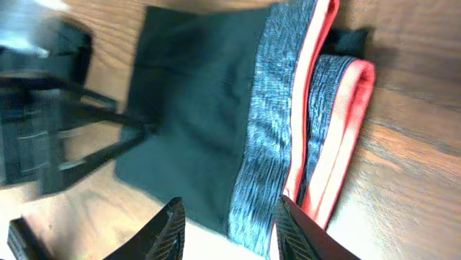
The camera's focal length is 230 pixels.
(1) Does the hand have to go higher or lower in its camera image to point at the black fabric @ (192, 79)?
Solution: Up
(2) In this picture, the black fabric @ (192, 79) is left of the gripper or right?
Solution: Left
(3) Ignoring left-right and up-down, how far ahead of the fingers along the gripper's pointing direction is the black fabric @ (192, 79) (m)?
Solution: About 0.181 m
